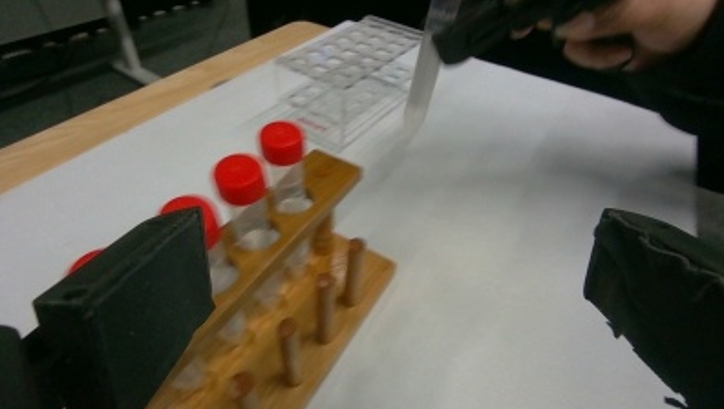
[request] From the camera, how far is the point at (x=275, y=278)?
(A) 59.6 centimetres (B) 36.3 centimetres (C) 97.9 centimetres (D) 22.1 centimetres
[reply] D
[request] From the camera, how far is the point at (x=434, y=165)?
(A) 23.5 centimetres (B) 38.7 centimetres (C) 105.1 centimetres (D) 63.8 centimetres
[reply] B
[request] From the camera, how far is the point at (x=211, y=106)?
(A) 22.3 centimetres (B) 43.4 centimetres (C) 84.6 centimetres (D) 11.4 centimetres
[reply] B
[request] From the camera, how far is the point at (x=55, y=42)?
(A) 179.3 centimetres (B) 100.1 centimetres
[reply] A
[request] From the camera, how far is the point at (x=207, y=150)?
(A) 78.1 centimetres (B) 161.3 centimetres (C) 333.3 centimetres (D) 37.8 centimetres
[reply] D
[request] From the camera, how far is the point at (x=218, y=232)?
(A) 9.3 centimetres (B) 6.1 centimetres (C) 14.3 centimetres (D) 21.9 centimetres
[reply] C
